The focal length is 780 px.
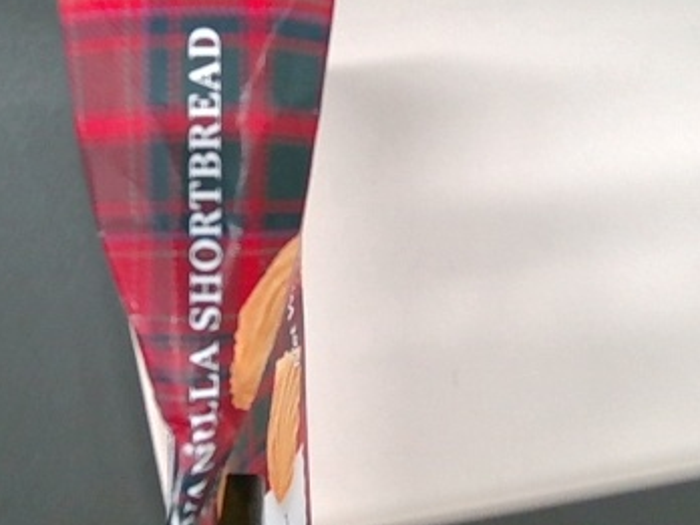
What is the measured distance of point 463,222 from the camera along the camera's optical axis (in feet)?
1.108

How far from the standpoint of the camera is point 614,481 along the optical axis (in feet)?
1.217

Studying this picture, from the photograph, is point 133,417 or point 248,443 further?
point 133,417

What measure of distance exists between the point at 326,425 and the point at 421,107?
0.466ft

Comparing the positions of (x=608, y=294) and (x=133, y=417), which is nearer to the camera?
(x=133, y=417)

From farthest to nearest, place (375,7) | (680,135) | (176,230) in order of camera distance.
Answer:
(680,135) → (375,7) → (176,230)

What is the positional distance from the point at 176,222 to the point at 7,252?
0.229 metres

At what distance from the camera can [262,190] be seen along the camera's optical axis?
11.7cm

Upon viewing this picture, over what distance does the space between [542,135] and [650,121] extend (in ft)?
0.156

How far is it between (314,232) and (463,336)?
80mm

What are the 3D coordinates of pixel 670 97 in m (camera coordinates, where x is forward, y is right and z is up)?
(0.344, 0.135, 0.070)

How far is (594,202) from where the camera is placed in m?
0.346

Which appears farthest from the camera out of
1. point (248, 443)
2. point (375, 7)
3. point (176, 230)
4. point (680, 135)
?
point (680, 135)

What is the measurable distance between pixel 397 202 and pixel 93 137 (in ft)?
0.742

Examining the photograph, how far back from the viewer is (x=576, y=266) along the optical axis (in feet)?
1.146

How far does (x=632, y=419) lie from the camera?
366 mm

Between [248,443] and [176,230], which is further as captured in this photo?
[248,443]

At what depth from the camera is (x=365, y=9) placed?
1.040ft

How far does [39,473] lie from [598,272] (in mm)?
260

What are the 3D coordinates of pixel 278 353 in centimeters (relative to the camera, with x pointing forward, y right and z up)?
(15.2, -1.4, -1.8)

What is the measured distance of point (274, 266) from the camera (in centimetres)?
12.0

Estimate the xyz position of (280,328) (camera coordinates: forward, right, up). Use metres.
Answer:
(0.137, -0.012, -0.012)

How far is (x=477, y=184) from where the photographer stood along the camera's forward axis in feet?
1.102
